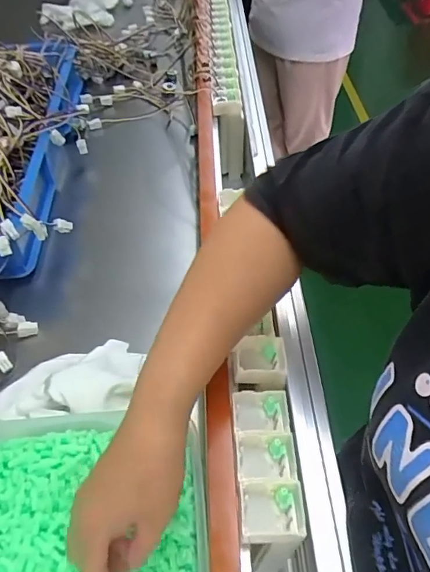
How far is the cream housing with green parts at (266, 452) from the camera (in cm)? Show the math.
Edges: (236, 455), (295, 455)
Real span ≈ 4.4 cm
Span in pixels = 295 - 236 = 59 px
Focal length ≈ 460 px
Depth = focal length * real span / span in pixels = 460 * 4.4 / 59 = 34.3 cm
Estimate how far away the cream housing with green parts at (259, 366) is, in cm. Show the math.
Edges: (232, 362), (286, 362)
Real span ≈ 4.8 cm
Span in pixels = 286 - 232 = 54 px
Depth = focal length * real span / span in pixels = 460 * 4.8 / 54 = 40.9 cm
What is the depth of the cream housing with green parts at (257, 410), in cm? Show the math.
Edges: (233, 410), (288, 410)
Real span ≈ 4.4 cm
Span in pixels = 288 - 233 = 55 px
Depth = focal length * real span / span in pixels = 460 * 4.4 / 55 = 36.8 cm
